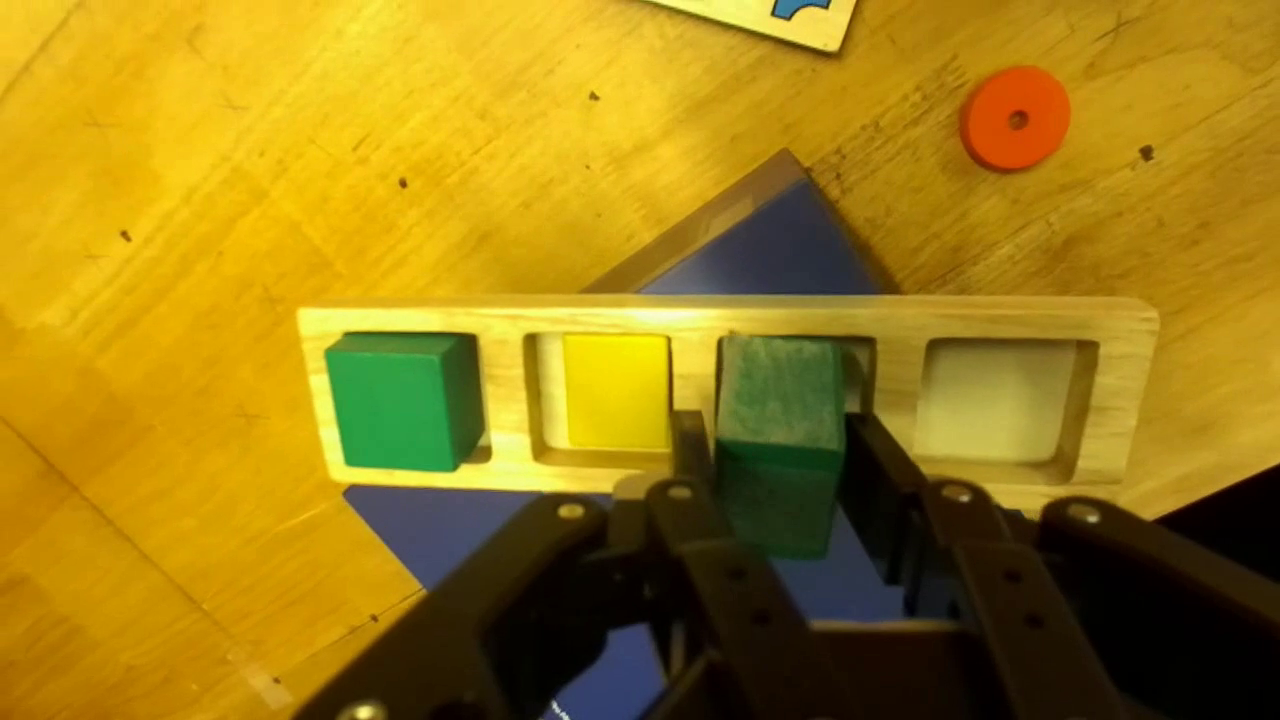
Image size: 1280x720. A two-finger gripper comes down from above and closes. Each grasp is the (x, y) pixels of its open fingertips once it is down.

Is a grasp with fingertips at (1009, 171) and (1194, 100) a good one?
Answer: No

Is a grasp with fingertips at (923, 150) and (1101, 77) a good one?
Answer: Yes

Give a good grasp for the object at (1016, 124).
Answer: [[946, 95], [1072, 149]]

